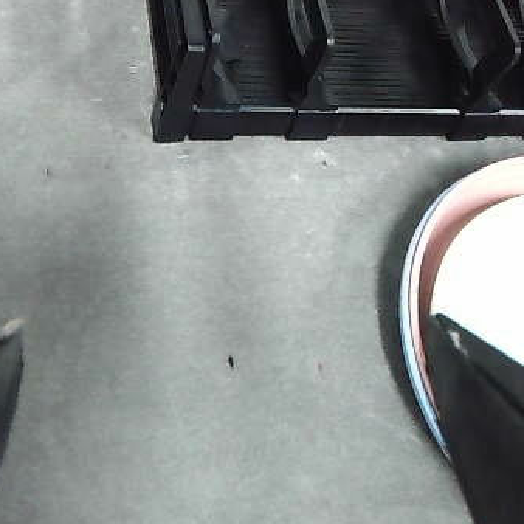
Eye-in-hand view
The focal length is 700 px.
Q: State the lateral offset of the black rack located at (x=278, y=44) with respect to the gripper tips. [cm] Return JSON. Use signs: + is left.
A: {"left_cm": -2.9}
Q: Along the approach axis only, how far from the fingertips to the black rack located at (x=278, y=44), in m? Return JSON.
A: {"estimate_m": 0.293}
